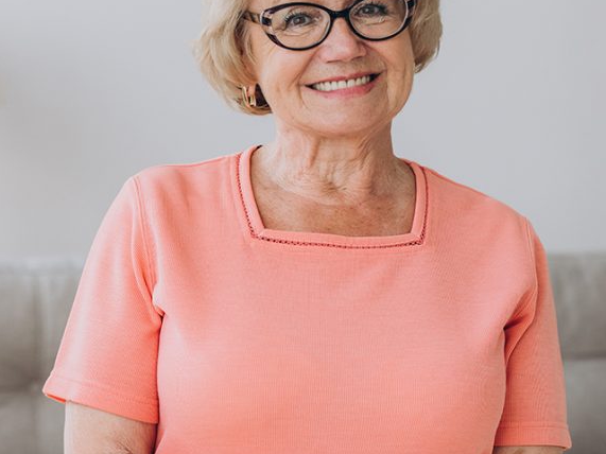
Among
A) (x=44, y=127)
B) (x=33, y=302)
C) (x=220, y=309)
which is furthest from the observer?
(x=44, y=127)

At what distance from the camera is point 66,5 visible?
132 inches

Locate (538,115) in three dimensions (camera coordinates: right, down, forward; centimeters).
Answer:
(71, -34, 385)

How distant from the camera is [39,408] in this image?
2.50m

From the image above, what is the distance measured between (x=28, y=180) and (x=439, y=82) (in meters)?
1.23

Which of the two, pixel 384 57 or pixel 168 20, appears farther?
pixel 168 20

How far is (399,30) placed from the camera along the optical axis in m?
1.43

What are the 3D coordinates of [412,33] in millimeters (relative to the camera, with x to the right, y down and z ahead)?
(129, -230, 1505)

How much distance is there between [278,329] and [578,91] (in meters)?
2.72

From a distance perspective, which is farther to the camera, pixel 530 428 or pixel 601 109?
pixel 601 109

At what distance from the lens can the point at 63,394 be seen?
137 cm

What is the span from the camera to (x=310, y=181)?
149 cm

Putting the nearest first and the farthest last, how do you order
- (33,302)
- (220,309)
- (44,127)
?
(220,309) → (33,302) → (44,127)

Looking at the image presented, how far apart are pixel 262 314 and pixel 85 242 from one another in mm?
2228

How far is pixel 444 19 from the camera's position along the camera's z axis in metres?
3.72

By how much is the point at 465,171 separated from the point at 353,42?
7.97 ft

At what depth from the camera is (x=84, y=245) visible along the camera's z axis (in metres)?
3.51

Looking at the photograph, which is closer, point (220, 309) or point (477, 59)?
point (220, 309)

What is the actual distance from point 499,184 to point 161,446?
259 cm

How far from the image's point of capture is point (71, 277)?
2.58 meters

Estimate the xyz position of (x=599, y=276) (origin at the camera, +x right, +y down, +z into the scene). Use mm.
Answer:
(649, 108, 2824)

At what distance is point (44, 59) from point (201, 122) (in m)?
0.47

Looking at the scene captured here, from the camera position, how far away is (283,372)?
133cm
